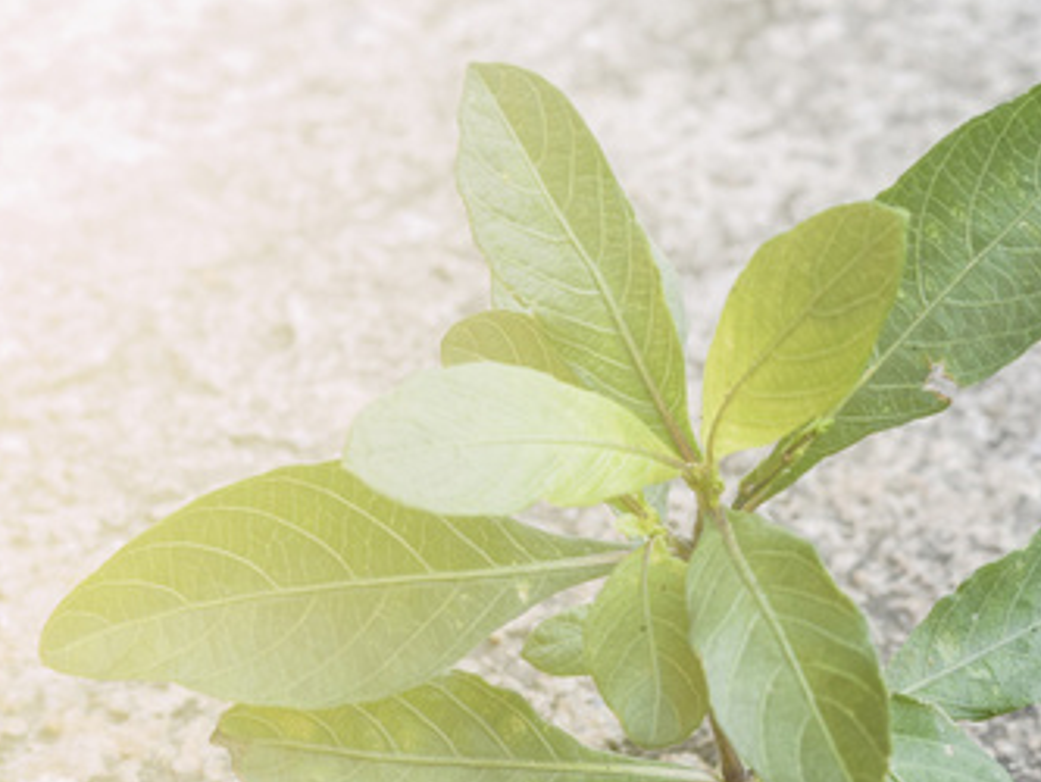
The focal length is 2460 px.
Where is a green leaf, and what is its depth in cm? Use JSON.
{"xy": [307, 595], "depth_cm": 31.9}
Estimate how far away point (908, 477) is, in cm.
46.7
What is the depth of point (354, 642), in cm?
31.9
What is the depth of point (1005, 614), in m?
0.34
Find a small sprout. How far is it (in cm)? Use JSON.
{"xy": [708, 595], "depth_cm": 30.5}
